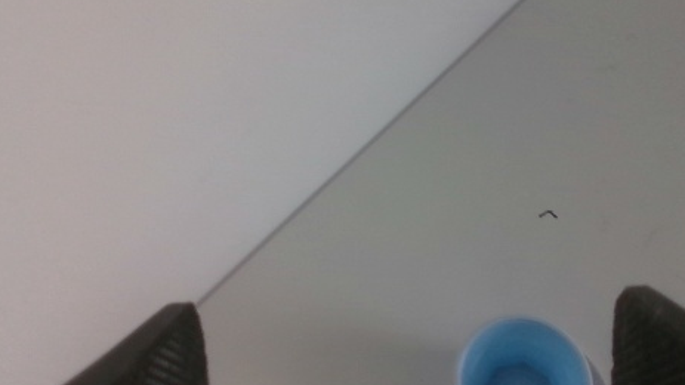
Need to align with the cup at [521, 384]: what's my horizontal and vertical correction, in inches? Answer: right: 3.2 in, down: 8.3 in
Going 16 in along the direction the fingers point: short of the cup at [521, 384] still? Reply YES or NO. Answer: NO
